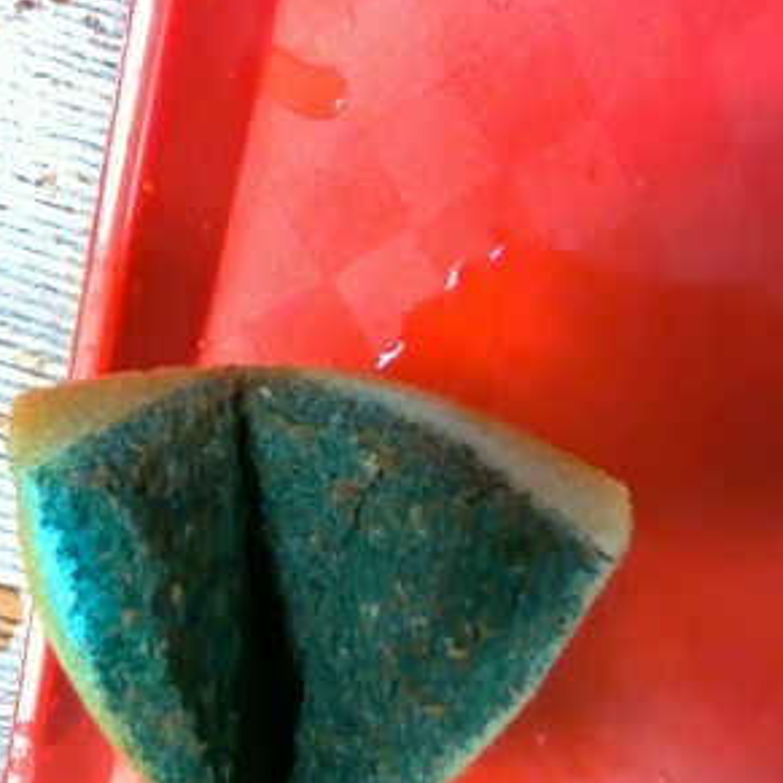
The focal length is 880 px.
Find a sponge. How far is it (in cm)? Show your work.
Pixel: (321, 555)
Endpoints: (182, 370), (473, 754)
Apparent size = √((473 − 182)² + (754 − 370)²) = 482 px
True size ≈ 4.1 cm
Distance = focal length × true size / apparent size = 880 × 4.1 / 482 = 7.5 cm
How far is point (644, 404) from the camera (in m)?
0.118
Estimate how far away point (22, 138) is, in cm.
11.1
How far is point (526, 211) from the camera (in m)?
0.109
